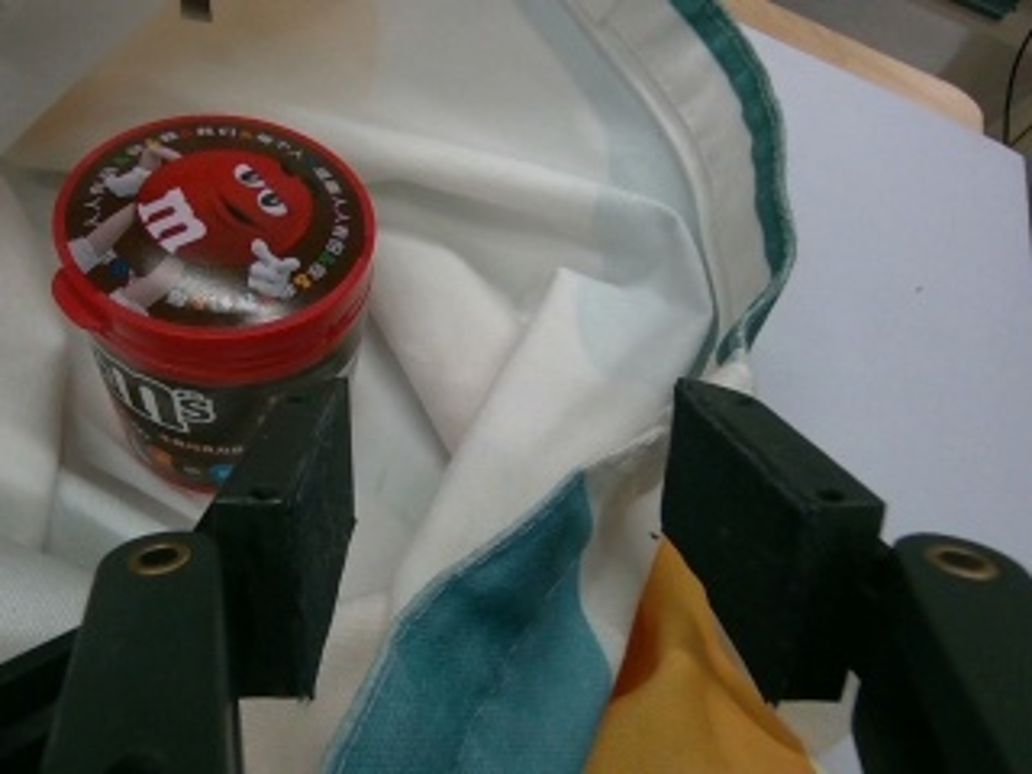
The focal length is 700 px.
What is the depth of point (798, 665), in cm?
7.4
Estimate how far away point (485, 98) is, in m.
0.223
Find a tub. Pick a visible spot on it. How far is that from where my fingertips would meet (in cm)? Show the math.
Where the fingertips would meet: at (505, 440), depth ≈ 11.2 cm
Tub: at (208, 243), depth ≈ 13.6 cm
Forward = object depth - fingertip depth = 13.6 - 11.2 = 2.4 cm
Right of the fingertips ≈ -5.6 cm
Down from the fingertips ≈ -3.6 cm
Total distance = sqrt(forward^2 + right^2 + down^2) = sqrt(2.4^2 + (-5.6)^2 + (-3.6)^2) = 7.1 cm
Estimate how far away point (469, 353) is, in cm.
19.6
